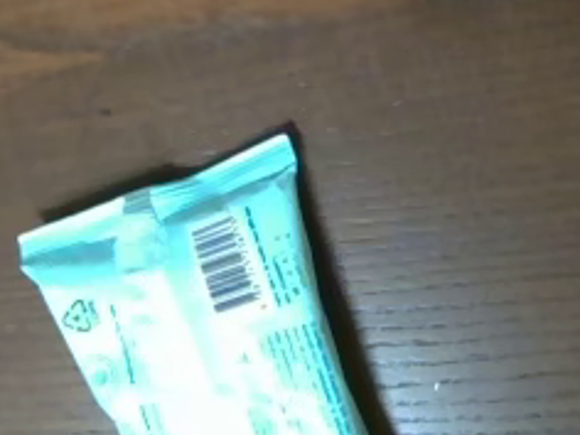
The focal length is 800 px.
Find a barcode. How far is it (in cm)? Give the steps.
Location: (215, 237)
Edges: (210, 223), (238, 307)
Span in pixels = √((238 - 210)² + (307 - 223)²) = 89 px
Physical span ≈ 2.4 cm
Depth = focal length × physical span / span in pixels = 800 × 2.4 / 89 = 21.6 cm
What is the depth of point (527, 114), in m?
0.21
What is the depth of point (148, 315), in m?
0.21
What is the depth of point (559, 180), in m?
0.21
